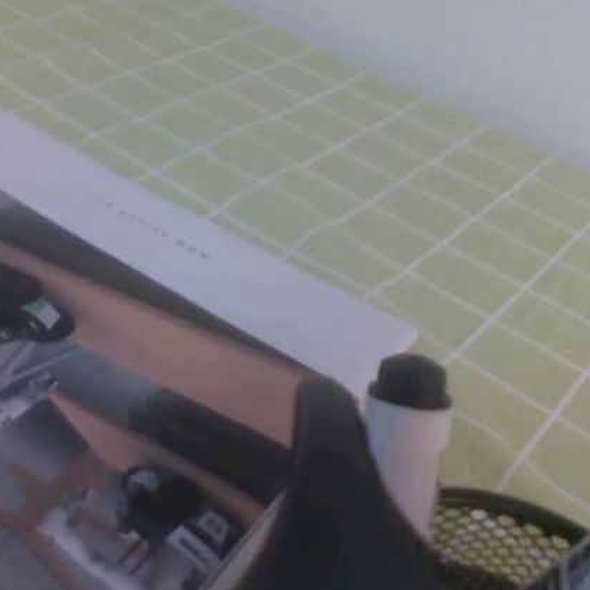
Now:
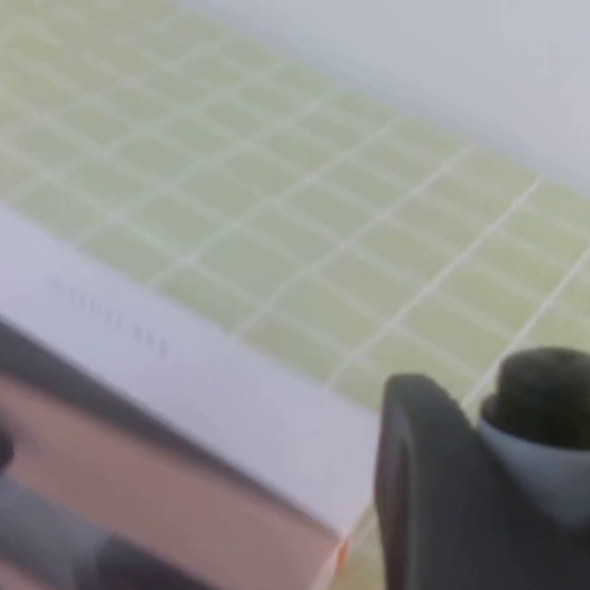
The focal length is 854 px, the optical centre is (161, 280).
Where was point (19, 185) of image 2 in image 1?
[66, 144]
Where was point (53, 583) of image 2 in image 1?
[109, 418]
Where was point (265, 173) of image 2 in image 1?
[293, 142]
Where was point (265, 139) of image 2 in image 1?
[293, 114]
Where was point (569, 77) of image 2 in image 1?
[579, 60]
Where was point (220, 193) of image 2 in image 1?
[250, 157]
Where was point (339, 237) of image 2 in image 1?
[360, 198]
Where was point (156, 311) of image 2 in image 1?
[195, 227]
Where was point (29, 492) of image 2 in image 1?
[87, 354]
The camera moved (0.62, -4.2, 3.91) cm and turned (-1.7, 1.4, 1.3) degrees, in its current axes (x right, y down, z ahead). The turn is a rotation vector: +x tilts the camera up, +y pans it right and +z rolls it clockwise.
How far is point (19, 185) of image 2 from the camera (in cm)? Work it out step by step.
In image 1: (66, 144)
Lens distortion: small
With the camera's turn undone = (66, 144) rotated by (1.7, -1.4, -1.3) degrees = (41, 120)
Shift in y = 120 - 185 = -65 px
Pixels from centre = 120 - 280 = -160 px
Depth = (focal length · move down - pixels from centre · move ahead) / shift = (854 · (-4.2) - (-160) · 3.91) / (-65) = (-3586.8 - (-625.6)) / (-65) = -2961.2 / (-65) = 45.6 cm
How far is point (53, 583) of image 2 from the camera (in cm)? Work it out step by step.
In image 1: (109, 418)
Lens distortion: small
With the camera's turn undone = (109, 418) rotated by (1.7, -1.4, -1.3) degrees = (91, 394)
Shift in y = 394 - 583 = -189 px
Pixels from centre = 394 - 280 = 114 px
Depth = (focal length · move down - pixels from centre · move ahead) / shift = (854 · (-4.2) - 114 · 3.91) / (-189) = (-3586.8 - 445.74) / (-189) = -4032.54 / (-189) = 21.3 cm
